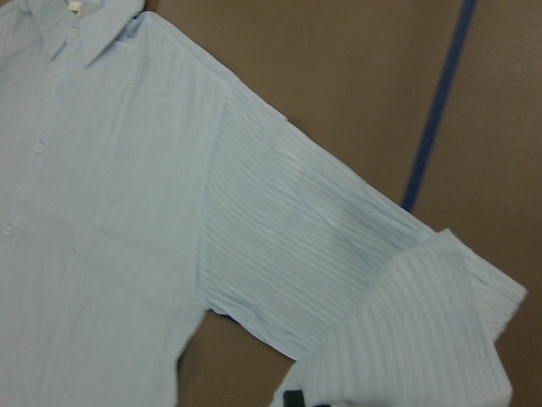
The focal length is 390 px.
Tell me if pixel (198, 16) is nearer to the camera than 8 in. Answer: Nope
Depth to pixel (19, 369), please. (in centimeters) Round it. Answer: 43 cm
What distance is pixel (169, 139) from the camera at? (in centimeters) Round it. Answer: 40 cm
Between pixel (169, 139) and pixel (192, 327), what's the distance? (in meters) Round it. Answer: 0.19 m
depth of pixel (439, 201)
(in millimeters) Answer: 299 mm
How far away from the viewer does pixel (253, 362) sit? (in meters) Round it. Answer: 0.33 m
